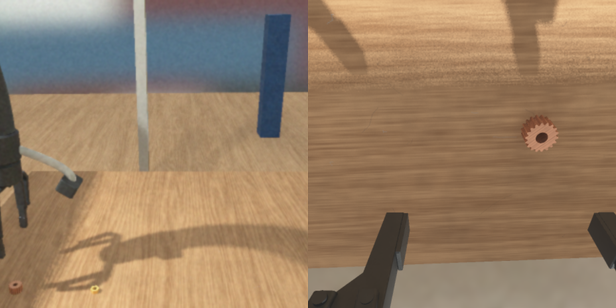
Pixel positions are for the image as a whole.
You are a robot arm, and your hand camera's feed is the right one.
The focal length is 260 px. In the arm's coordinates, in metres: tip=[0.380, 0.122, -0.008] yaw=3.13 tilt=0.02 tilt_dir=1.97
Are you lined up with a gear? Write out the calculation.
Gear: pixel (536, 128)
Spot straight below the gripper: (483, 141)
Gap right in the picture ≈ 0.033 m
Gap up in the picture ≈ 0.017 m
Picture right, in the arm's axes = (cos(yaw), sin(yaw)) = (cos(3.13), sin(3.13)) = (-1.000, 0.012)
Picture up, in the arm's axes = (-sin(yaw), cos(yaw)) = (-0.012, -1.000)
Move = gap right × picture right + gap up × picture up = 0.033 × (-1.000, 0.012) + 0.017 × (-0.012, -1.000) = (-0.033, -0.017) m
New position = tip + move = (0.380, 0.122) + (-0.033, -0.017) = (0.347, 0.105) m
Length of the move = √((-0.033)² + (-0.017)²) = 0.037 m
Lined up (within 0.02 m)? 0.037 ≥ 0.02, so no
